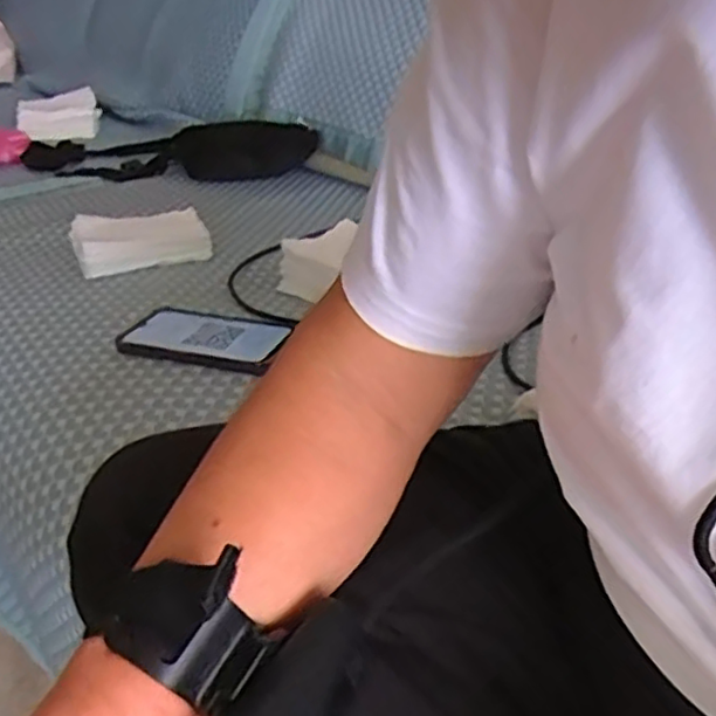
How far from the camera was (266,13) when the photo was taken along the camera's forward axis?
4.135 ft

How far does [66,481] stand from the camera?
0.561 meters

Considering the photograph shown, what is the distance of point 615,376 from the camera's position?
213 mm

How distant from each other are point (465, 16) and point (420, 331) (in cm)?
11.3

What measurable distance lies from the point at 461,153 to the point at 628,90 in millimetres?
68

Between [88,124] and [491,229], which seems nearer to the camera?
[491,229]

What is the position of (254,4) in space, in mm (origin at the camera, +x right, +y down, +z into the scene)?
(-175, -598, 1276)

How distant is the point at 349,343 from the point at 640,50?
158 mm

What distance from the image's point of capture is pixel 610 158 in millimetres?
218

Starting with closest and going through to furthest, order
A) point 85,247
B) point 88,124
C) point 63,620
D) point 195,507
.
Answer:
point 195,507 → point 63,620 → point 85,247 → point 88,124

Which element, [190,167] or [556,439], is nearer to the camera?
[556,439]

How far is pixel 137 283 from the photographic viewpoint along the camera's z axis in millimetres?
839

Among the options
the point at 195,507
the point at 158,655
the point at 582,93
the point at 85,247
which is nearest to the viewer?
the point at 582,93

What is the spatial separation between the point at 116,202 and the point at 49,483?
73.1cm

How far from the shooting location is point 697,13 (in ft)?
0.575

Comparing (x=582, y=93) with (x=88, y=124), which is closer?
(x=582, y=93)

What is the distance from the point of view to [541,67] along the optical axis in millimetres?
223

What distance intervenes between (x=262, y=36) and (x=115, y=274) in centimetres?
62.5

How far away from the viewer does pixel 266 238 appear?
993 millimetres

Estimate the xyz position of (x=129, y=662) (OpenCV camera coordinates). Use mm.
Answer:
(-79, 105, 257)

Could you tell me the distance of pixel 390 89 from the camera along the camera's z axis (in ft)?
3.523

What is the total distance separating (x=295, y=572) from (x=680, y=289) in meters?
0.173

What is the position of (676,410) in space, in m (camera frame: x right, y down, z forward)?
(0.087, 0.014, 0.205)
